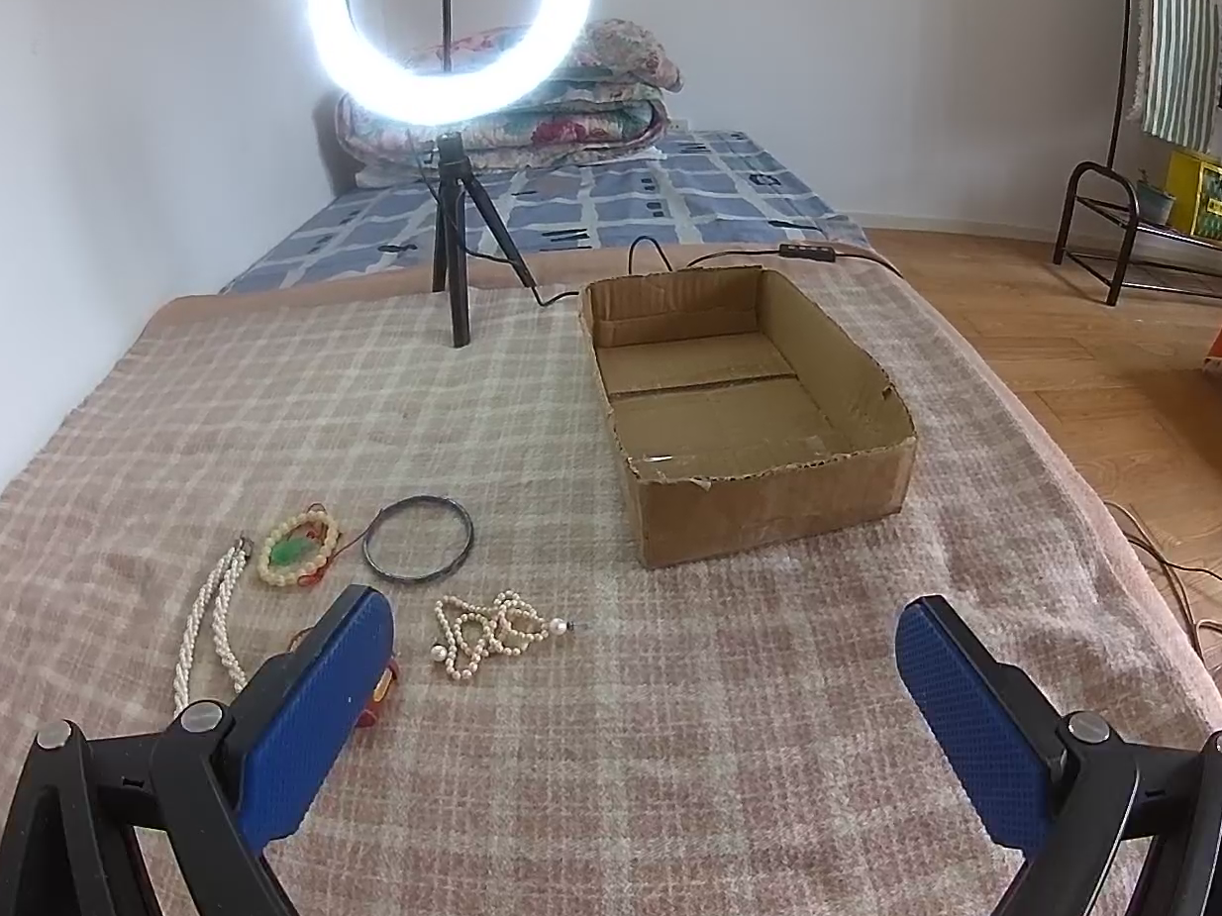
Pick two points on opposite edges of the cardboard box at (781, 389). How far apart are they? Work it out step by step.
Actual span ≈ 18.8 cm
Endpoints: (612, 431), (879, 365)
Span in the image = √((879 − 612)² + (431 − 365)²) = 275 px
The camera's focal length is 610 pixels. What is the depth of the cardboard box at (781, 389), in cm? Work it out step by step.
Distance from the camera = focal length × actual span / span in the image = 610 × 18.8 / 275 = 41.7 cm
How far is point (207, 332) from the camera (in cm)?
60.8
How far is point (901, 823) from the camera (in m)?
0.201
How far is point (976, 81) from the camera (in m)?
1.538
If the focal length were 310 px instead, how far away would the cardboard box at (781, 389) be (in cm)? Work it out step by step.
Distance from the camera = focal length × actual span / span in the image = 310 × 18.8 / 275 = 21.2 cm
